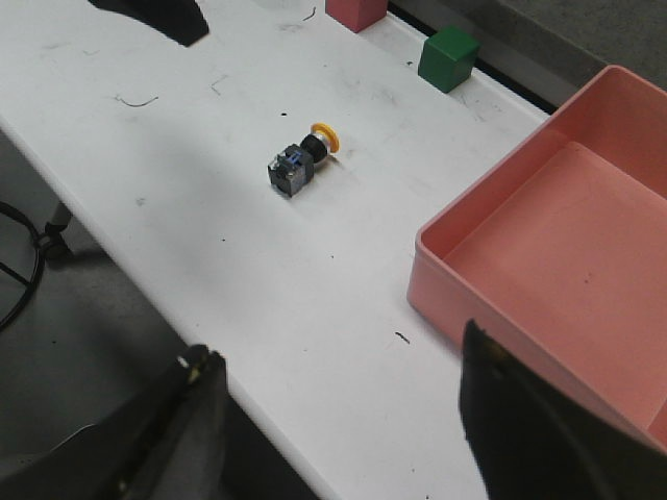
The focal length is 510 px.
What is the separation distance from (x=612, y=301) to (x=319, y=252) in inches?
10.82

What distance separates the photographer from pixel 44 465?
0.228 ft

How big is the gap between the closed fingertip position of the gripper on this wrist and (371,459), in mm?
314

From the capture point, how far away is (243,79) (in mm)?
615

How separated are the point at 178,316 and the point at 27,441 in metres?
0.865

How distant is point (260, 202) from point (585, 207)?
335mm

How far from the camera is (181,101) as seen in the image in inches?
23.14

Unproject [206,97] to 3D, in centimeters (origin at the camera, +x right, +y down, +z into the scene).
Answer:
(-14.2, -16.2, 59.4)

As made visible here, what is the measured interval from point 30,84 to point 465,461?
23.23 inches

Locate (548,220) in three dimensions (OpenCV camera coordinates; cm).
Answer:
(22.1, -1.8, 52.2)

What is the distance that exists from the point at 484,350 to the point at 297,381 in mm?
342

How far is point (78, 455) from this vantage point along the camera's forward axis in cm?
7.2

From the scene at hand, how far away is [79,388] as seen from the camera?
1.136m

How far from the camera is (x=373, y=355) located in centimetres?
44.1

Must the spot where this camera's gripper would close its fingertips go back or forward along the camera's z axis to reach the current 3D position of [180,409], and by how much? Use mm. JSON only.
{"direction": "back", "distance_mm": 28}

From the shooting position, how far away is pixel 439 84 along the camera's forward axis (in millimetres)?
619

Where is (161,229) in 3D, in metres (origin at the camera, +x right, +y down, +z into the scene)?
(-0.162, -0.008, 0.493)

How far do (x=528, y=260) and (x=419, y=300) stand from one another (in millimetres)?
127

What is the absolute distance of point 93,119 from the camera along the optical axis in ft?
1.843

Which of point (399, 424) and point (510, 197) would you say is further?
point (510, 197)

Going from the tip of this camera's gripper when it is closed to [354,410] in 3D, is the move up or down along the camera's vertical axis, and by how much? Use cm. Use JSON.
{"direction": "down", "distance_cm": 10.8}

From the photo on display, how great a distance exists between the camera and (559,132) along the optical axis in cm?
51.4

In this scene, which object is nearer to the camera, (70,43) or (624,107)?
(624,107)

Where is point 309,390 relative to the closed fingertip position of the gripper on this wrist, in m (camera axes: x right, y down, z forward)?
(-0.021, 0.093, 0.305)

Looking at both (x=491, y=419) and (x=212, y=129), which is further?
(x=212, y=129)

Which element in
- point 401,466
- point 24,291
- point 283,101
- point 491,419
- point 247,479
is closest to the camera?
point 491,419

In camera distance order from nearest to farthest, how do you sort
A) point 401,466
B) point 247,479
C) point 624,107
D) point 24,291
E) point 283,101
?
point 401,466 → point 624,107 → point 283,101 → point 247,479 → point 24,291
